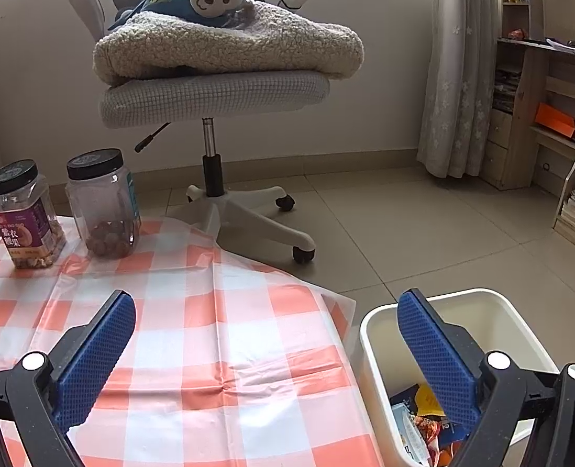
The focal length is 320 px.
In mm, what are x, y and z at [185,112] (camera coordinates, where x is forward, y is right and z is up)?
(504, -174, 205)

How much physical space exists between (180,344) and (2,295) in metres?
0.335

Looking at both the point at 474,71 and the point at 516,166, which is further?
the point at 516,166

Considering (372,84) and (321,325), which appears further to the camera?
(372,84)

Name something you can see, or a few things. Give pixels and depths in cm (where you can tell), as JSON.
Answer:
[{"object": "office chair", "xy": [211, 81], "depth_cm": 50.8}, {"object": "white trash bin", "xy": [384, 365]}]

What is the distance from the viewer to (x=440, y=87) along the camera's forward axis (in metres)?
1.150

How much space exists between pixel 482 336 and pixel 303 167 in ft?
3.798

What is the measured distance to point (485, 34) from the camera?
99.7 centimetres

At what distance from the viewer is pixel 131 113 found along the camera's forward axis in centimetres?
46.8

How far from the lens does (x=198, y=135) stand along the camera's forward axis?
1.273 meters

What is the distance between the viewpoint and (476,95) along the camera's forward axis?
1143 millimetres

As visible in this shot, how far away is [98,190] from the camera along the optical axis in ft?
1.360

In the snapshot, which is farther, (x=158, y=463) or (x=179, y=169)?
(x=179, y=169)

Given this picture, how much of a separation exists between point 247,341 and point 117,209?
0.282m

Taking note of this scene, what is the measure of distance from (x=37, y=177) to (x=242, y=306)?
0.388 m

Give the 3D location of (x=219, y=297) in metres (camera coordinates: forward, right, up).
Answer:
(0.401, -0.085, -0.083)

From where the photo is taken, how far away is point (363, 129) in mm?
1420

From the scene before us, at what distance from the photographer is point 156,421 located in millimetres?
253
